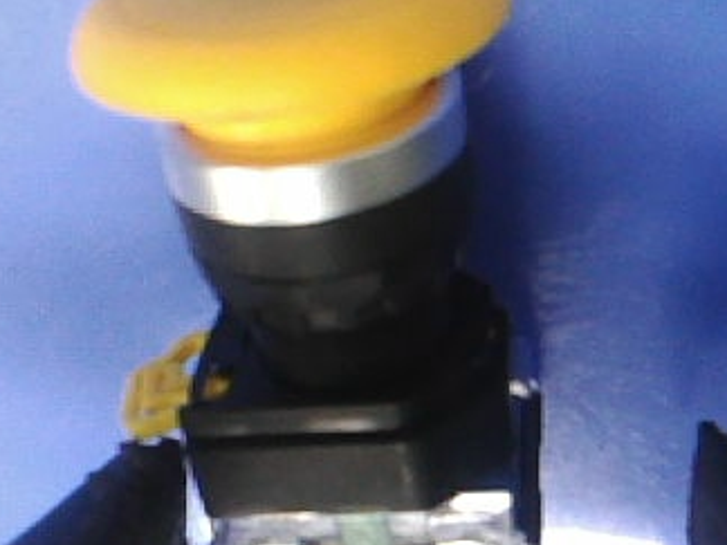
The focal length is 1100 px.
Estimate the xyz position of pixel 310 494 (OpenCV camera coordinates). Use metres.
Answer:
(-0.005, 0.023, 0.113)

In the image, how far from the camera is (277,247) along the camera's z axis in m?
0.098

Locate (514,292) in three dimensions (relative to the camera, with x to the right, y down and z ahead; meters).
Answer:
(0.018, 0.002, 0.132)

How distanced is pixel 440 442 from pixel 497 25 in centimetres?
4.1

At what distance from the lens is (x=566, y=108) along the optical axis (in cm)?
12.0

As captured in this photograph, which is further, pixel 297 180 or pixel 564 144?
pixel 564 144

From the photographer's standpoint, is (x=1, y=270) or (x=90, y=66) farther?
(x=1, y=270)

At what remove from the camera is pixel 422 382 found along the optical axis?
10.8cm

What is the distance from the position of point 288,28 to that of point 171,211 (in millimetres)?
45

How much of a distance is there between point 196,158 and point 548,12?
42 millimetres

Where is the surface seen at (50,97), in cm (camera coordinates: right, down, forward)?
(-3.5, -2.0, 12.8)

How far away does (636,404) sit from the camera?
0.138 meters

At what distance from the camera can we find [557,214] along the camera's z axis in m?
0.126

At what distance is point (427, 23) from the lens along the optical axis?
95 millimetres

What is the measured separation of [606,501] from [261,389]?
2.30 inches

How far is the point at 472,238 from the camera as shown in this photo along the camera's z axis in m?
0.129

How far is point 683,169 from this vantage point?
12.1cm

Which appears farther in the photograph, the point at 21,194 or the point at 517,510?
the point at 21,194

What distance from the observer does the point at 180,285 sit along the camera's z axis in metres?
0.138

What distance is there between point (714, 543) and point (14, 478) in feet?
0.315
